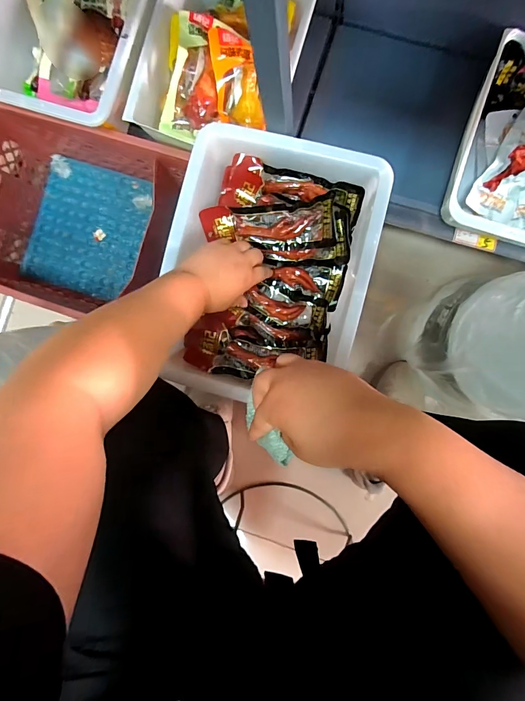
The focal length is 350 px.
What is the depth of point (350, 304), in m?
0.480
